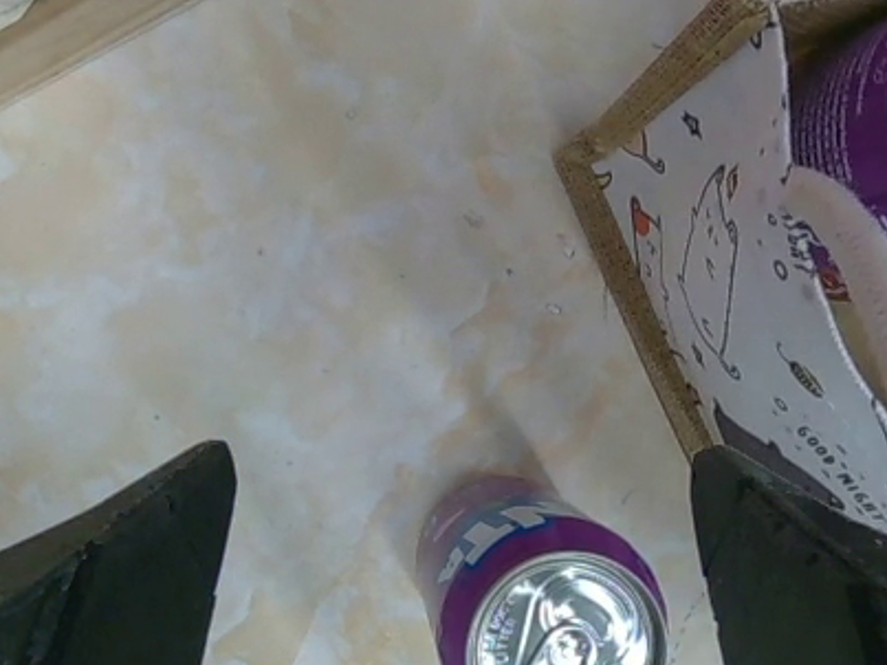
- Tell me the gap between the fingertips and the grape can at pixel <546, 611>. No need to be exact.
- 9 cm.
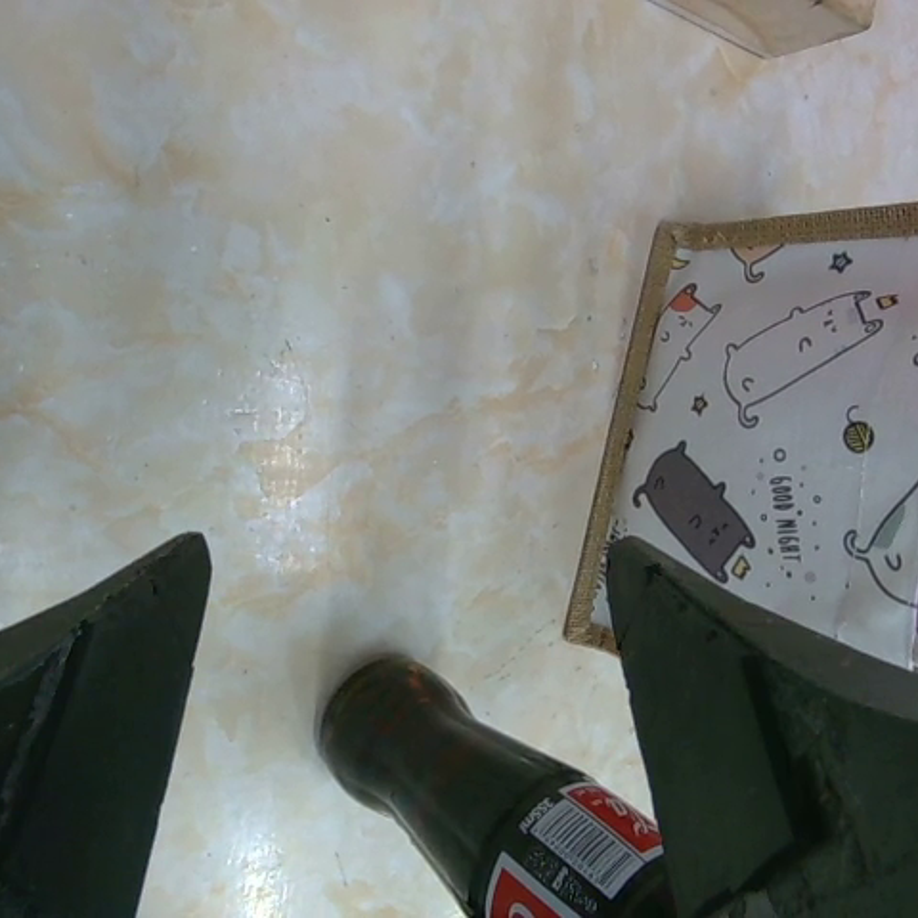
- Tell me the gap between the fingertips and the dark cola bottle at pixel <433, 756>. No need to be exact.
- 14 cm.
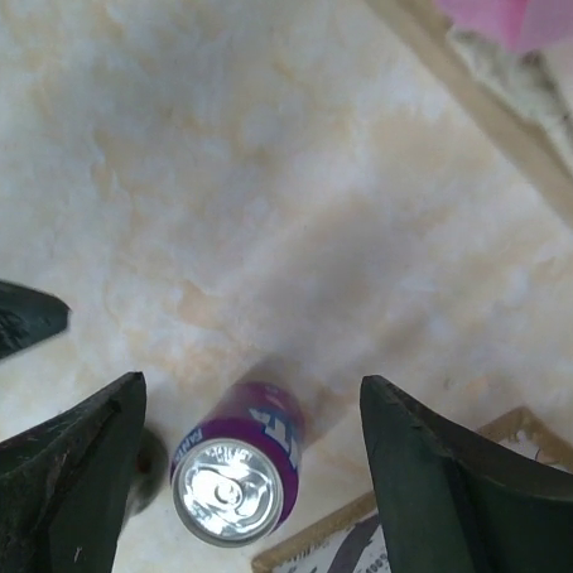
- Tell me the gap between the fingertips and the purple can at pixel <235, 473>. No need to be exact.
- 10 cm.
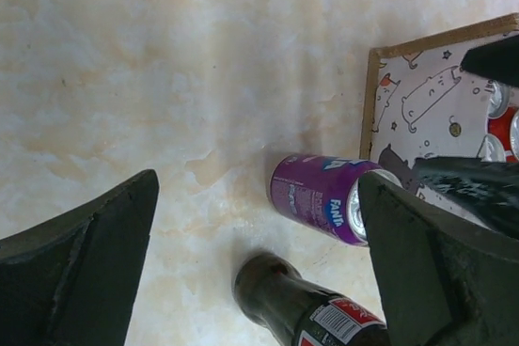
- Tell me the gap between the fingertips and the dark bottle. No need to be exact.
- 14 cm.
